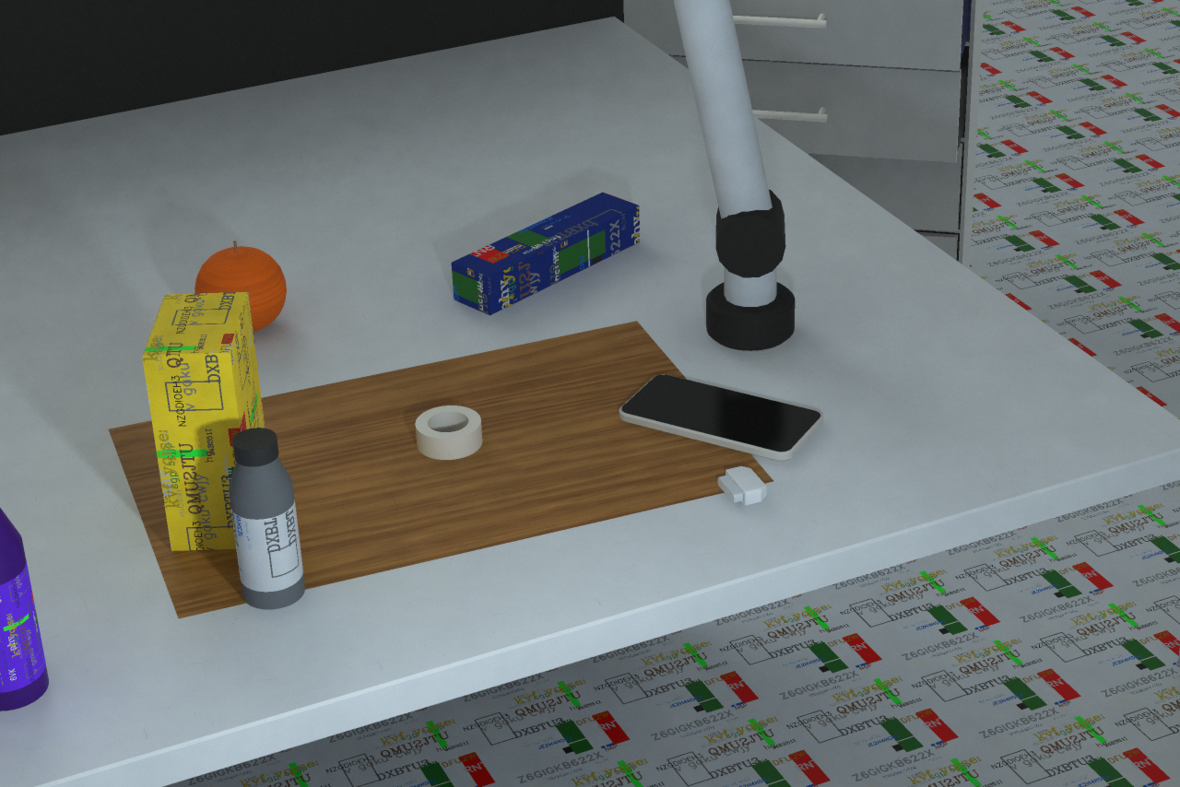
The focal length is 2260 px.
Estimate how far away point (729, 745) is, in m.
2.750
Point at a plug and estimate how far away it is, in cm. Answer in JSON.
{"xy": [742, 486], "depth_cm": 167.1}
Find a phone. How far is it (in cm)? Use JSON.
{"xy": [722, 416], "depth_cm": 176.9}
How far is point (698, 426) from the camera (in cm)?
175.8
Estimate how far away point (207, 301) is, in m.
1.633
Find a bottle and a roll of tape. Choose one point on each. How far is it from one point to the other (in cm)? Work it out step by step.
Bottle: at (265, 522), depth ≈ 154.1 cm
Roll of tape: at (449, 432), depth ≈ 174.2 cm
Gap across the image ≈ 12.7 cm
Depth gap = 174.2 - 154.1 = 20.1 cm
Total distance = √(gap across the image² + depth gap²) = √(12.7² + 20.1²) = 23.8 cm
